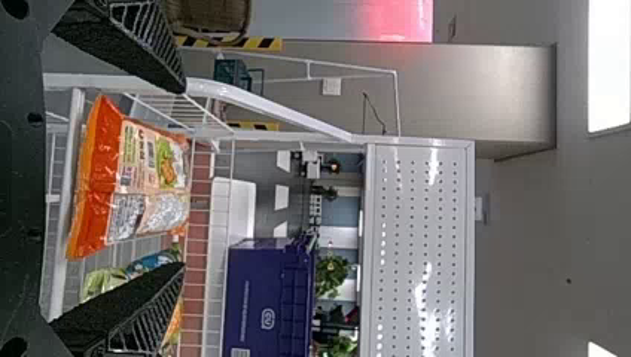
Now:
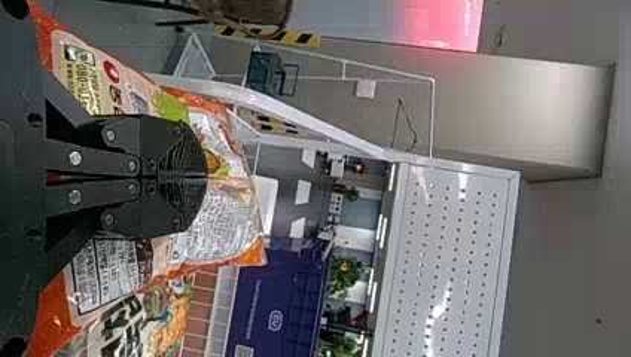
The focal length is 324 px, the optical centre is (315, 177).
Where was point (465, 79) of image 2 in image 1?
[424, 69]
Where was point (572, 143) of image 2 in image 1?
[527, 119]
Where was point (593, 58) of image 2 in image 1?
[536, 40]
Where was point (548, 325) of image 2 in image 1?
[526, 292]
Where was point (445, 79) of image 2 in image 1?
[406, 71]
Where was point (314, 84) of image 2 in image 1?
[281, 86]
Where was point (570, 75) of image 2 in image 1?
[518, 56]
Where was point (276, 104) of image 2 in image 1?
[246, 95]
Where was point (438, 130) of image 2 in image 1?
[404, 119]
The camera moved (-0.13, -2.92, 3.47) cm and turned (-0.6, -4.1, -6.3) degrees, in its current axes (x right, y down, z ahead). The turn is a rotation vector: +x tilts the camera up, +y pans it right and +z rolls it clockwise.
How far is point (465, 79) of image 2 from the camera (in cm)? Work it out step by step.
Same point in image 1: (424, 69)
Lens distortion: small
With the camera's turn undone = (424, 69) rotated by (0.6, 4.1, 6.3) degrees = (463, 76)
Shift in y = 76 - 79 = -3 px, too small to triangulate
Depth by eye ~ 216.5 cm
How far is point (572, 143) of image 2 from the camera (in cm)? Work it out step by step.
Same point in image 1: (527, 119)
Lens distortion: small
With the camera's turn undone = (527, 119) rotated by (0.6, 4.1, 6.3) degrees = (568, 139)
Shift in x = 568 - 572 = -4 px, too small to triangulate
Depth by eye ~ 201.8 cm
